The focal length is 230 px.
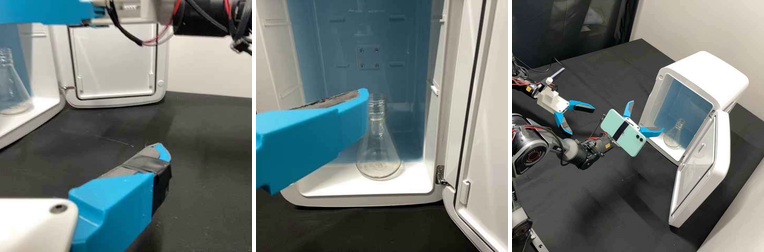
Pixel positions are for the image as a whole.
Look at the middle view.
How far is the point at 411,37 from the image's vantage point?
1.525 feet

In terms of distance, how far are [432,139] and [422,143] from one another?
0.261 ft

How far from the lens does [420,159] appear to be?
1.444ft

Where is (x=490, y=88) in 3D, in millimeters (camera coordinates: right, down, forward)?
(114, -40, 242)

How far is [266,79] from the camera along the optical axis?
0.293 metres

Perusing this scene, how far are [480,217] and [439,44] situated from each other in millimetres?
230

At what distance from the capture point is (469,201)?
30.6 cm

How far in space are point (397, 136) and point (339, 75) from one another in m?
0.189

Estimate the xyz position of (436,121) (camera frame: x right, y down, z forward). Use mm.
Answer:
(79, -7, 325)

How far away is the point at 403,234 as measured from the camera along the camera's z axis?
0.333 meters

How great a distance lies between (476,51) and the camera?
0.246 meters

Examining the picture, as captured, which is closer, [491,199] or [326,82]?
[491,199]

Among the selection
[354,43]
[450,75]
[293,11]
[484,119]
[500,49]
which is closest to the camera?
[500,49]

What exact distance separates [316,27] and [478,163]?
380 millimetres

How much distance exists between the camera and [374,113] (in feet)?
1.174

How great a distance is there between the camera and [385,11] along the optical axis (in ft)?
1.464

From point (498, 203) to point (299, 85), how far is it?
323 millimetres

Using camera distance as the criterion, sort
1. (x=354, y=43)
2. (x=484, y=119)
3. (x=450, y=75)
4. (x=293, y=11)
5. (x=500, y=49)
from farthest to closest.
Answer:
(x=354, y=43) → (x=293, y=11) → (x=450, y=75) → (x=484, y=119) → (x=500, y=49)

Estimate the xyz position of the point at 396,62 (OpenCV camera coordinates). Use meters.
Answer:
(0.031, -0.136, 0.487)

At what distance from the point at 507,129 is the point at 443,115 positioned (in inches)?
3.57

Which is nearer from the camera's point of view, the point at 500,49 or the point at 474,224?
the point at 500,49

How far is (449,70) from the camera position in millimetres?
287

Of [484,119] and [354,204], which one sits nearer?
[484,119]
